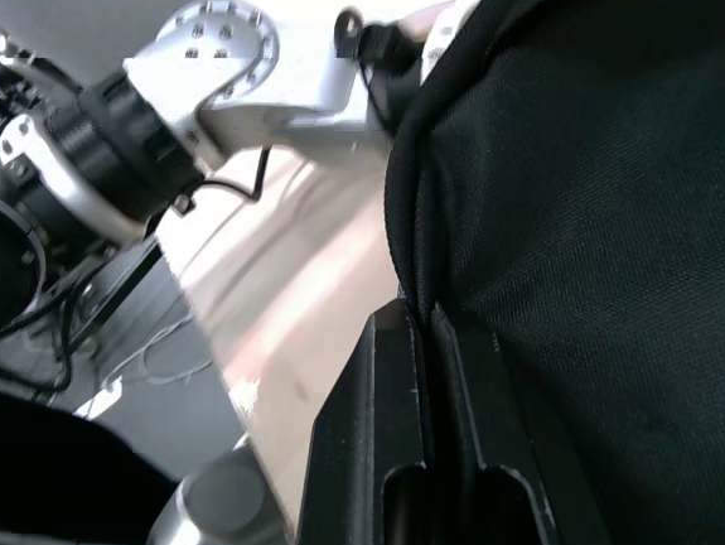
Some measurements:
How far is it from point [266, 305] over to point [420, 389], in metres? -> 0.202 metres
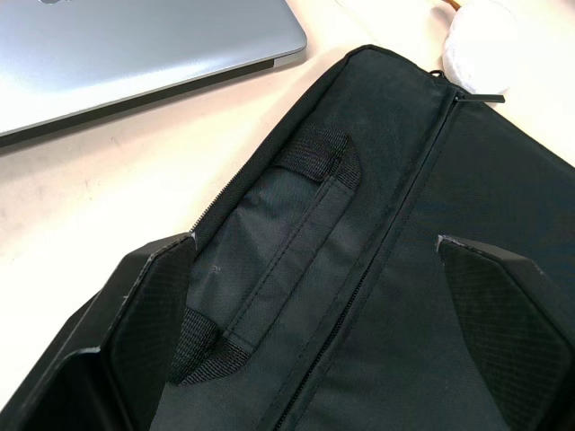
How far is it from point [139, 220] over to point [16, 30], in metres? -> 0.145 metres
